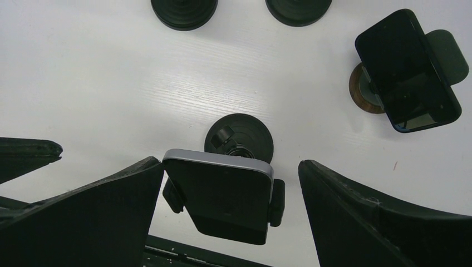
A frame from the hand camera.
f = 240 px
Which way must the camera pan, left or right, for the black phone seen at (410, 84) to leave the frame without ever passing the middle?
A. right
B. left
B

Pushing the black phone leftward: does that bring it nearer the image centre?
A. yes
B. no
A

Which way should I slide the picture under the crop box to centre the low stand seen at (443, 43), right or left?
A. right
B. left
B

